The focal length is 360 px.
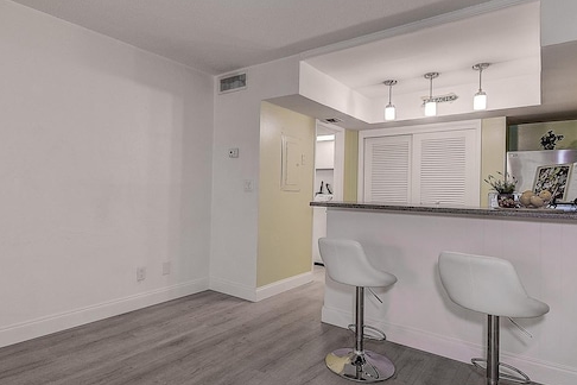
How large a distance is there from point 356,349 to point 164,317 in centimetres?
185

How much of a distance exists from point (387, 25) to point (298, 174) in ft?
6.81

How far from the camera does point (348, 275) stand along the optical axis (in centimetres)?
247

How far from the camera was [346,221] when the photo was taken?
10.7 ft

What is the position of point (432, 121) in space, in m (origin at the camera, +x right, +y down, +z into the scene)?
(1.95, -0.96, 4.87)

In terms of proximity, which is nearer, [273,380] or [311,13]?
[273,380]

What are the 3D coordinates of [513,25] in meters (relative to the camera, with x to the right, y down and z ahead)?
(1.82, -1.36, 2.91)

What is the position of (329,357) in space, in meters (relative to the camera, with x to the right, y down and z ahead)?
(0.30, 1.20, 2.64)

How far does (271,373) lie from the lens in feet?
7.92

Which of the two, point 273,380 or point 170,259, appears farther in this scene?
point 170,259

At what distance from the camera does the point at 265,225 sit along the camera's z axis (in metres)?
4.09

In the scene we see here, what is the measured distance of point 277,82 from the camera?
12.5ft

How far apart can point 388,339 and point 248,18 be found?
288 cm

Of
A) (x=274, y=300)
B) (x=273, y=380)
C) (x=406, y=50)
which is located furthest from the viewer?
(x=274, y=300)

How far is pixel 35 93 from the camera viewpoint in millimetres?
2818

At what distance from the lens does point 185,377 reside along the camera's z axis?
2339mm

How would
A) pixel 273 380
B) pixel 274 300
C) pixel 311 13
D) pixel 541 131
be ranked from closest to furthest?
pixel 273 380 → pixel 311 13 → pixel 274 300 → pixel 541 131

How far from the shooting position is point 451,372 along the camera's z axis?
2490 millimetres

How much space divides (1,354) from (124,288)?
106 cm

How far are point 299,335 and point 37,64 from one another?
3.12 m

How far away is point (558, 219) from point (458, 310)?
0.95 metres

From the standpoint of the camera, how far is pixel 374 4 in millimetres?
2674

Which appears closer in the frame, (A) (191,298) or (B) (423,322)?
(B) (423,322)
